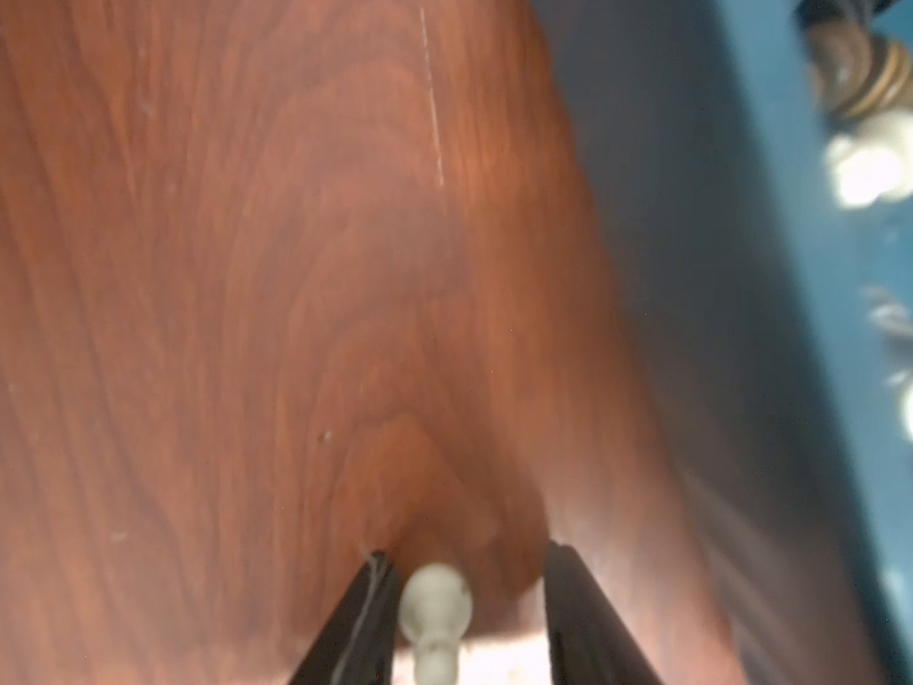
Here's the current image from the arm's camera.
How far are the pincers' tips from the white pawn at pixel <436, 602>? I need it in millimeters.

13

